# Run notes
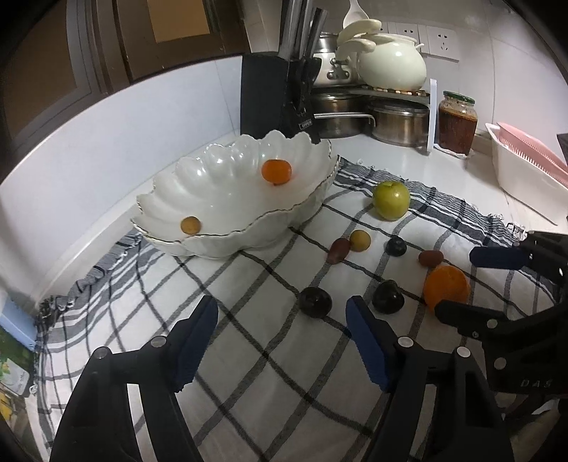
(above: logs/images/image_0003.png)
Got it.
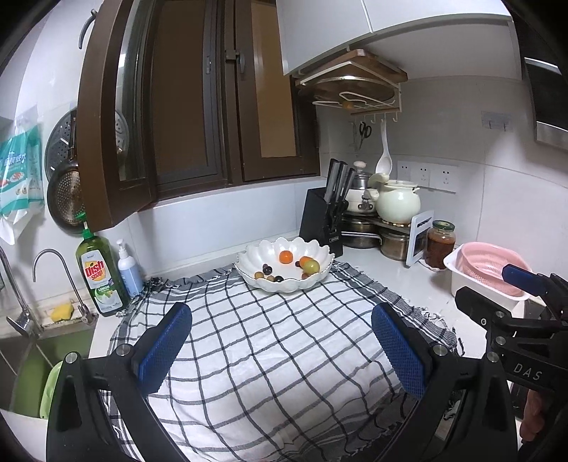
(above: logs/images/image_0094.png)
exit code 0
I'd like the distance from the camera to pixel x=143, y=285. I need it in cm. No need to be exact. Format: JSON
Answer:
{"value_cm": 57}
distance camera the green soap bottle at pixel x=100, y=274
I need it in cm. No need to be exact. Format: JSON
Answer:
{"value_cm": 42}
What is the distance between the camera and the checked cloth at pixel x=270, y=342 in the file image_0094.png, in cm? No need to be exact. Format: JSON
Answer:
{"value_cm": 40}
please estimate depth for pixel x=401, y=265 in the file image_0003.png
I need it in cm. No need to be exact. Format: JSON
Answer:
{"value_cm": 20}
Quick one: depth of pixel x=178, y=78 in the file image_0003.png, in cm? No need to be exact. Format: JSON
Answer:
{"value_cm": 30}
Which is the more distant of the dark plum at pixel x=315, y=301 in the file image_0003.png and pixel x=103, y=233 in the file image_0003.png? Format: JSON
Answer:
{"value": "pixel x=103, y=233 in the file image_0003.png"}
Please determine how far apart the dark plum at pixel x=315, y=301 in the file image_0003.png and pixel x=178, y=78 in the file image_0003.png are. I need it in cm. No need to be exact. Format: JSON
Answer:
{"value_cm": 45}
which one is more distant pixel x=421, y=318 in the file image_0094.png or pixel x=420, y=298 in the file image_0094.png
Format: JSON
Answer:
{"value": "pixel x=420, y=298 in the file image_0094.png"}
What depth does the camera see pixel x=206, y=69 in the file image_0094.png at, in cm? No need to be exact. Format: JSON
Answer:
{"value_cm": 61}
